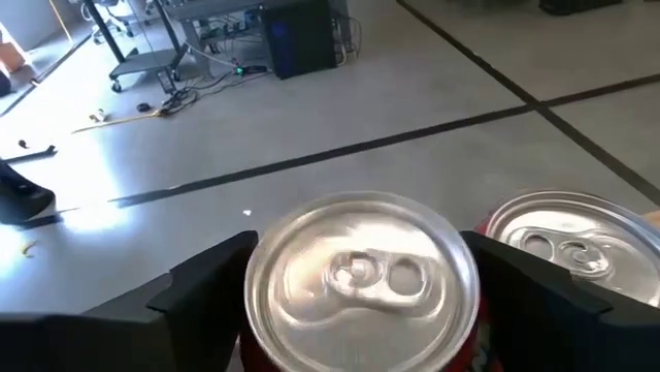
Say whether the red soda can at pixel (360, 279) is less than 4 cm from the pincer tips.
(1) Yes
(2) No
1

